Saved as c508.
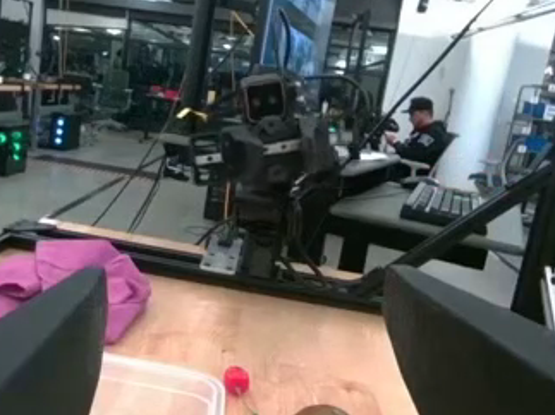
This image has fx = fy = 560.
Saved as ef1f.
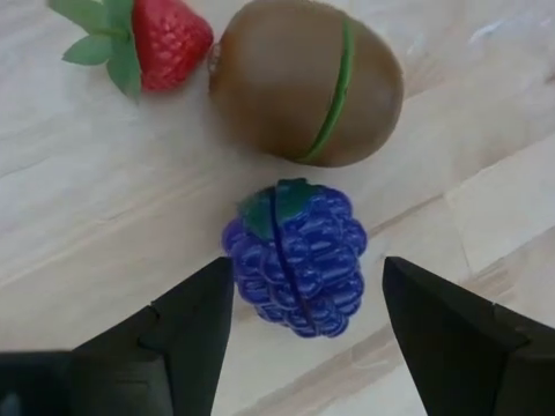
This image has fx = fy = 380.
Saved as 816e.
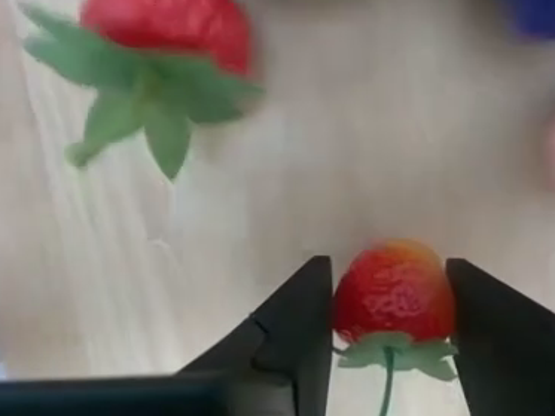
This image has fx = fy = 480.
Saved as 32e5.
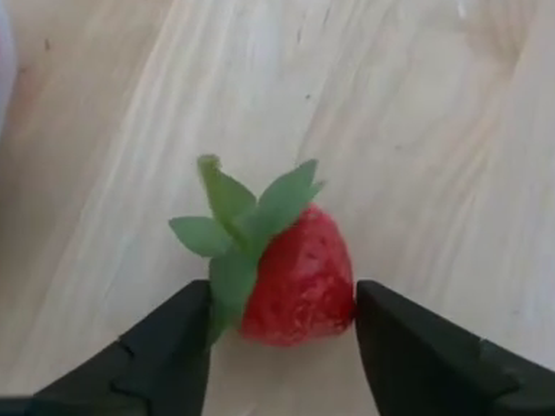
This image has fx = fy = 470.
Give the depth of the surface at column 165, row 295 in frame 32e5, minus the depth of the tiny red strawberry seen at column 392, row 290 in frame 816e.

22 mm

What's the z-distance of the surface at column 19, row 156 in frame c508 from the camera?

4389 mm

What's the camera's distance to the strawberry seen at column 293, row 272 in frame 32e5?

99 mm

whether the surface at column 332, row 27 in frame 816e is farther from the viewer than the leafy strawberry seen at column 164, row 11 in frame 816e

Yes

